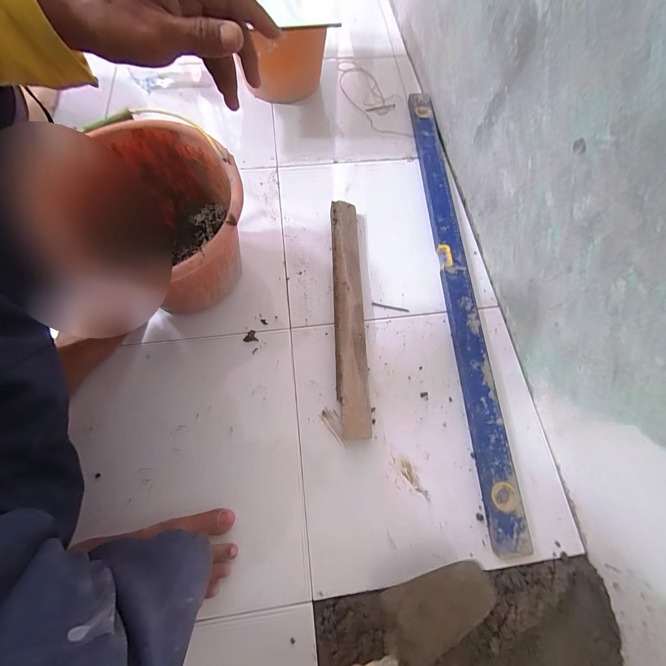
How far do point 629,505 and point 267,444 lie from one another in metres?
0.486

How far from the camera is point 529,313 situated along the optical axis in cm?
52.4

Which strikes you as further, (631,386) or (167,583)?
(631,386)

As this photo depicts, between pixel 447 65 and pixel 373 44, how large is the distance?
1.350ft

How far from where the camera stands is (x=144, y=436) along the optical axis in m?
0.496

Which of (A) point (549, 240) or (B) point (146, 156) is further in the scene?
(B) point (146, 156)

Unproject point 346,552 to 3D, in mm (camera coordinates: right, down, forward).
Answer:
(19, 312, 441)

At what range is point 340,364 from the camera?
1.681 feet

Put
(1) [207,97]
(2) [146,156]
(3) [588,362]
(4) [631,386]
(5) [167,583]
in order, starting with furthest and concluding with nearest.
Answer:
(1) [207,97] → (2) [146,156] → (3) [588,362] → (4) [631,386] → (5) [167,583]

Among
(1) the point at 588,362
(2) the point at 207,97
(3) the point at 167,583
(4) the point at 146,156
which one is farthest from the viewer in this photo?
(2) the point at 207,97

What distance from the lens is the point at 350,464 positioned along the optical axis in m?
0.486

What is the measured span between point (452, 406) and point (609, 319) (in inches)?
9.54

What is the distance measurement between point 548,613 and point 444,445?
23.2cm

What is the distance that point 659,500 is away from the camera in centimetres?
34.9

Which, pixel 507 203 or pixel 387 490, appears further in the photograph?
pixel 507 203

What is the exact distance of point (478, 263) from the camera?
0.631 meters

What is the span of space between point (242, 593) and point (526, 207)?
70.8cm

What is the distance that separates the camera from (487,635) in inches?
15.75

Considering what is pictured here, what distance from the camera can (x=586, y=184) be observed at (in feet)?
1.303

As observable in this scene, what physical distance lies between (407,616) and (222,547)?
0.252 m

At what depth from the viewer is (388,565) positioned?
1.430 ft

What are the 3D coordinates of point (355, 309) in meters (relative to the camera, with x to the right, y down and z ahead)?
(0.040, -0.042, 0.549)

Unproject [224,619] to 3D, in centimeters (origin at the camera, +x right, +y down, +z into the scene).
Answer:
(-14.2, 37.7, 40.8)
